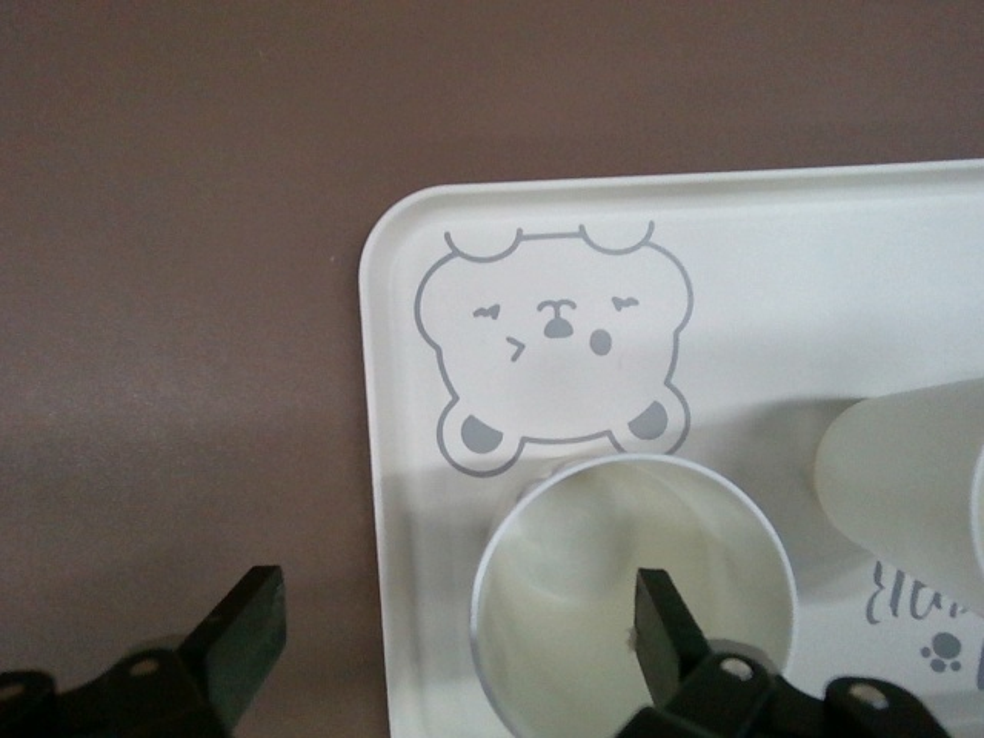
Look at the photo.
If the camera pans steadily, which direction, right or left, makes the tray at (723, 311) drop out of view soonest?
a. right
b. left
b

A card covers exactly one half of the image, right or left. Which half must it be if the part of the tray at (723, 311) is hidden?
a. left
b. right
b

